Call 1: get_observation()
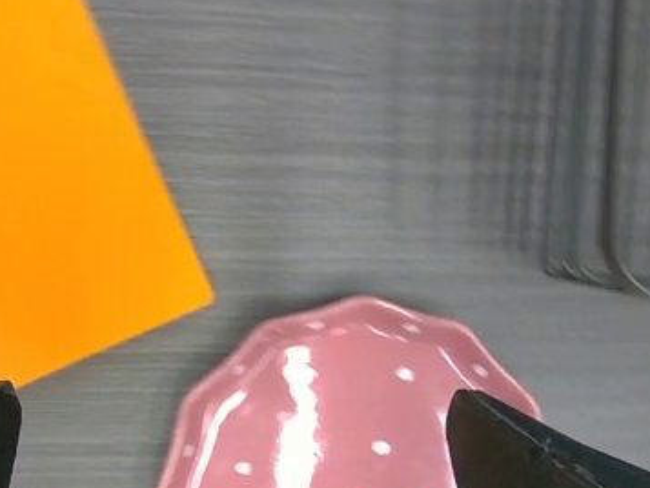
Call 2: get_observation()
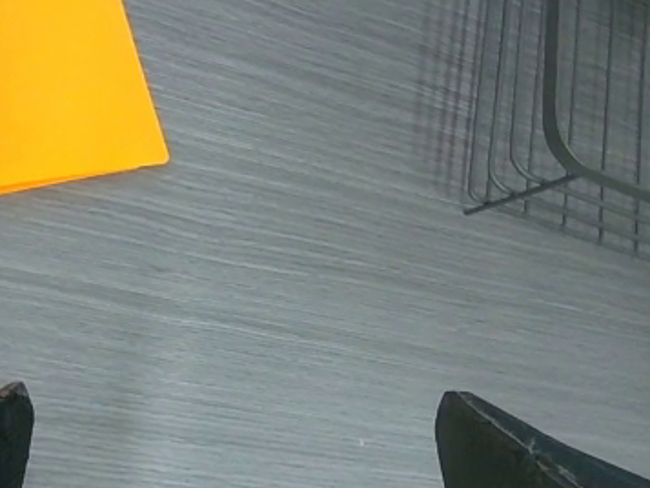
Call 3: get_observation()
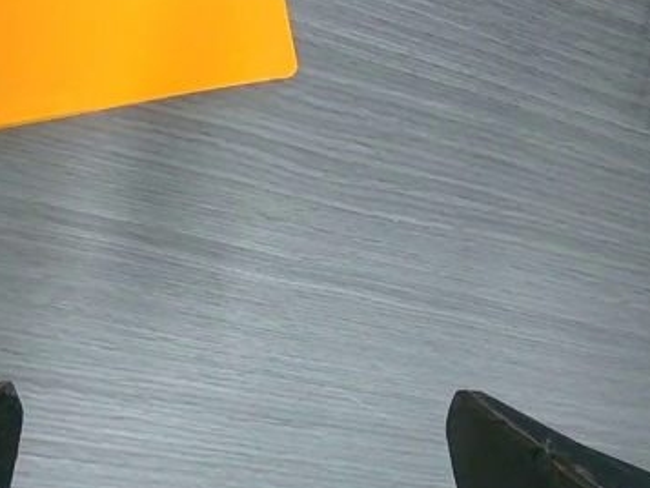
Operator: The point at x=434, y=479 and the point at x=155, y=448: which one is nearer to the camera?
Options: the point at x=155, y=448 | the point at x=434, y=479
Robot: the point at x=155, y=448
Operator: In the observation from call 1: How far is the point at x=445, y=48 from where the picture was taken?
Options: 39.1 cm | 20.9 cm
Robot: 39.1 cm
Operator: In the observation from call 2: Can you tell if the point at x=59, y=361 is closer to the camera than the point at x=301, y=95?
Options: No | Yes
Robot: Yes
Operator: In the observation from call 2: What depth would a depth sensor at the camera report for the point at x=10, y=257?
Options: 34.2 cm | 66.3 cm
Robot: 34.2 cm
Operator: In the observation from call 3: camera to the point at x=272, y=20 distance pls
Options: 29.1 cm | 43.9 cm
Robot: 29.1 cm
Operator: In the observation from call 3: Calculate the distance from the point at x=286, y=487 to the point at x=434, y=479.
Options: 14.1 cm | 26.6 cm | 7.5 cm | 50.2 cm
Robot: 7.5 cm
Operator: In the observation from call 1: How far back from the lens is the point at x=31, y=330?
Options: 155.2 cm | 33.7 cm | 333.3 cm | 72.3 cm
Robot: 33.7 cm
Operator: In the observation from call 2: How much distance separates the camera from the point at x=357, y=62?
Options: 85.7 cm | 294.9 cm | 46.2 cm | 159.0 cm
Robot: 46.2 cm
